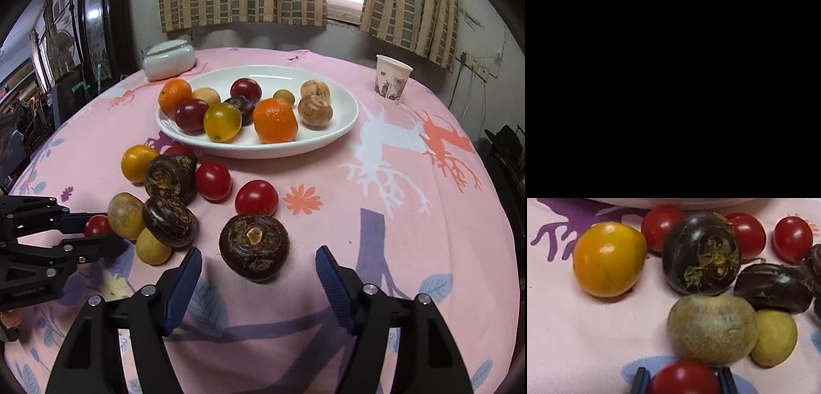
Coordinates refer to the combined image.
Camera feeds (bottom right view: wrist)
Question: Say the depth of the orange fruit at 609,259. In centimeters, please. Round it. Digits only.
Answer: 13

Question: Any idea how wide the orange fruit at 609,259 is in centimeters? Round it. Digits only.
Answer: 4

